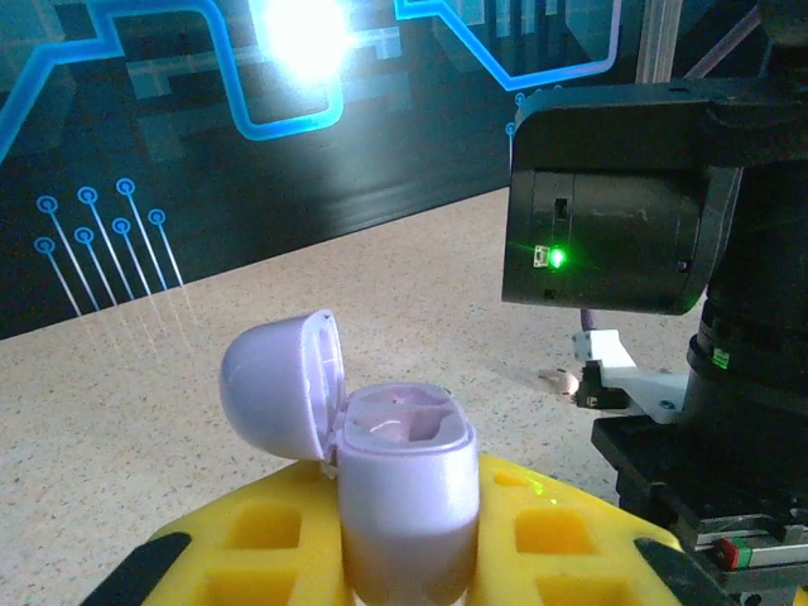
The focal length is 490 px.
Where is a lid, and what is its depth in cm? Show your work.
Pixel: (282, 379)
Edges: (272, 324), (294, 458)
Apparent span = sqrt((294 - 272)^2 + (458 - 324)^2) = 136 px
Actual span: about 1.8 cm
Distance from the camera = focal length * actual span / apparent span = 490 * 1.8 / 136 = 6.5 cm
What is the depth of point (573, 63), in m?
0.742
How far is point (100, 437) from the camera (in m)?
0.369
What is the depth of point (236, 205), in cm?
58.5
